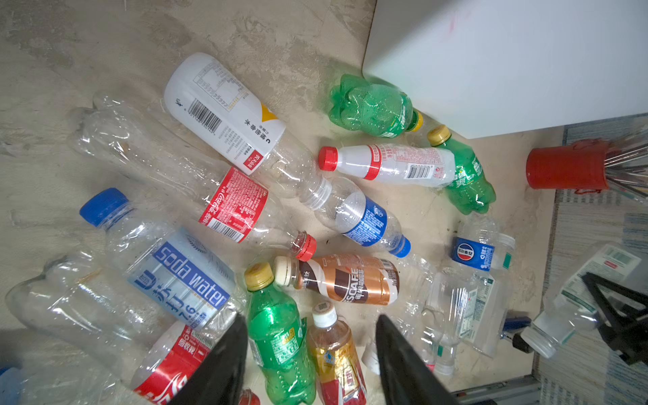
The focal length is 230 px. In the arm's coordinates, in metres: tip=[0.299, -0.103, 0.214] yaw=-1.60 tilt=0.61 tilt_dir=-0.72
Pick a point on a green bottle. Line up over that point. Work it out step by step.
Green bottle: at (471, 191)
Spot straight below the gripper: (242, 240)
Offset right in the picture ~ 0.350 m
Offset up in the picture ~ 0.053 m
Picture right, in the arm's axes = (cos(yaw), sin(yaw)) = (cos(-1.60), sin(-1.60)) = (-0.029, -1.000)
Picture up, in the arm's axes = (-sin(yaw), cos(yaw)) = (1.000, -0.029)
Move = offset right * picture right + offset up * picture up = 0.350 * (-0.029, -1.000) + 0.053 * (1.000, -0.029) = (0.043, -0.352) m
Goal = tip + move = (0.299, -0.103) + (0.043, -0.352) = (0.342, -0.455) m
Distance to move = sqrt(0.043**2 + (-0.352)**2) = 0.355 m
Already lined up (within 0.02 m)? 0.355 >= 0.02, so no
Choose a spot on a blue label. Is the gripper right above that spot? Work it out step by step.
Blue label: at (368, 232)
Spot straight below the gripper: (242, 240)
Offset right in the picture ~ 0.144 m
Offset up in the picture ~ 0.006 m
Picture right, in the arm's axes = (cos(yaw), sin(yaw)) = (cos(-1.60), sin(-1.60)) = (-0.029, -1.000)
Picture up, in the arm's axes = (-sin(yaw), cos(yaw)) = (1.000, -0.029)
Move = offset right * picture right + offset up * picture up = 0.144 * (-0.029, -1.000) + 0.006 * (1.000, -0.029) = (0.002, -0.144) m
Goal = tip + move = (0.299, -0.103) + (0.002, -0.144) = (0.301, -0.247) m
Distance to move = sqrt(0.002**2 + (-0.144)**2) = 0.144 m
Lined up (within 0.02 m)? 0.144 >= 0.02, so no
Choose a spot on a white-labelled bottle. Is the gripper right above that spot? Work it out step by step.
White-labelled bottle: at (392, 163)
Spot straight below the gripper: (242, 240)
Offset right in the picture ~ 0.185 m
Offset up in the picture ~ 0.088 m
Picture right, in the arm's axes = (cos(yaw), sin(yaw)) = (cos(-1.60), sin(-1.60)) = (-0.029, -1.000)
Picture up, in the arm's axes = (-sin(yaw), cos(yaw)) = (1.000, -0.029)
Move = offset right * picture right + offset up * picture up = 0.185 * (-0.029, -1.000) + 0.088 * (1.000, -0.029) = (0.083, -0.188) m
Goal = tip + move = (0.299, -0.103) + (0.083, -0.188) = (0.382, -0.291) m
Distance to move = sqrt(0.083**2 + (-0.188)**2) = 0.206 m
Lined up (within 0.02 m)? 0.206 >= 0.02, so no
